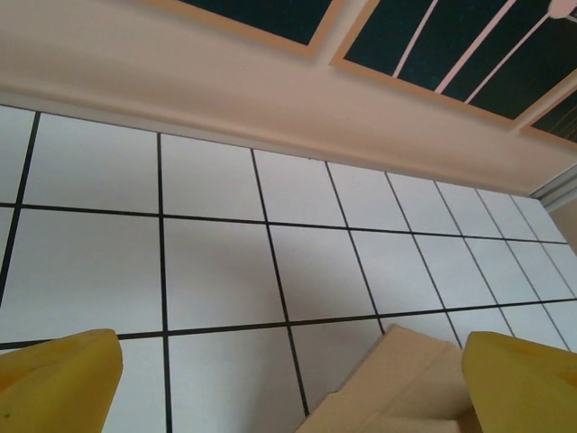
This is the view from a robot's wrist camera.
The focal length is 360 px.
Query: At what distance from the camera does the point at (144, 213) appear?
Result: Around 11.7 in.
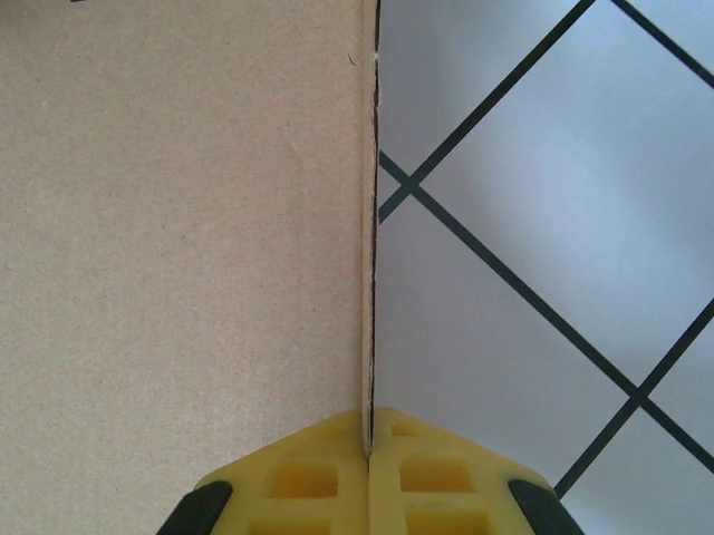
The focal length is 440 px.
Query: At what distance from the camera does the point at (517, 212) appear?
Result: Around 5.7 in.
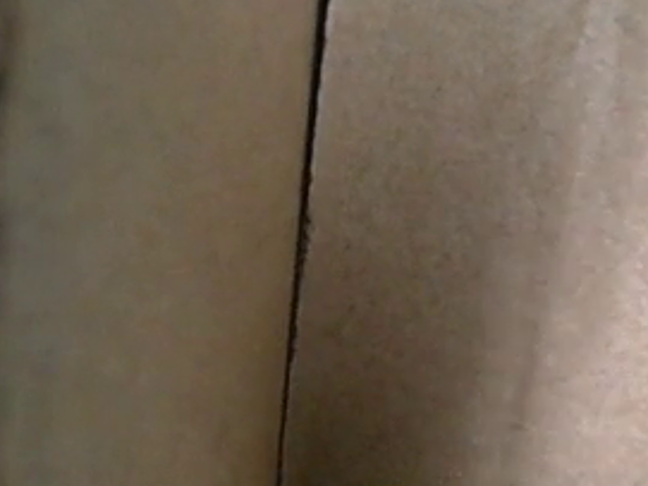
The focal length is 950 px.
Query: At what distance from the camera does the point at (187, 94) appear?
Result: Around 2.0 in.
